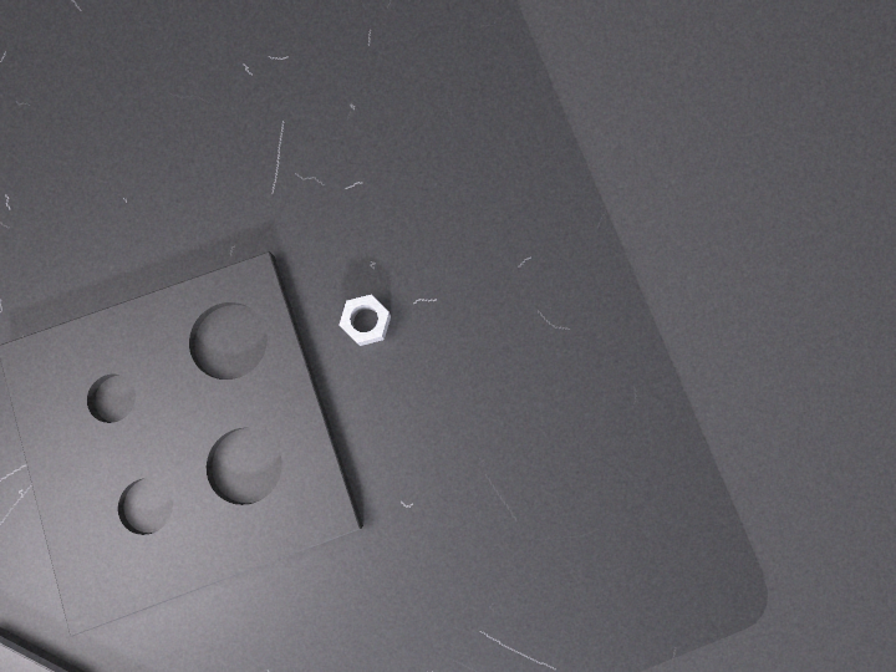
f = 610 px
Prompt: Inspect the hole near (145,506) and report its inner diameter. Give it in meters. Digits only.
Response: 0.023

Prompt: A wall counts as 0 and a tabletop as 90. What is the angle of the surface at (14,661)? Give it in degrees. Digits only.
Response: 90

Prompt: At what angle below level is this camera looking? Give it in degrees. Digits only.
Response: 81

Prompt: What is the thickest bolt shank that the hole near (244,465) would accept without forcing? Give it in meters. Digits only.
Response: 0.032

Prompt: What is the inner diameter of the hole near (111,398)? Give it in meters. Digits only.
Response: 0.021

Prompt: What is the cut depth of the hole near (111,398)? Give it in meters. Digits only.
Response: 0.006

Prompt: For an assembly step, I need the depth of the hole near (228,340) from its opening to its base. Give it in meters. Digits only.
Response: 0.006

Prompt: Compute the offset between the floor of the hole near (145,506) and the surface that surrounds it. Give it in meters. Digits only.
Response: 0.005

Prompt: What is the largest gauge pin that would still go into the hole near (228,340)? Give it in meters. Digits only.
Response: 0.034

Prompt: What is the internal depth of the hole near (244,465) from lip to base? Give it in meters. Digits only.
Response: 0.006

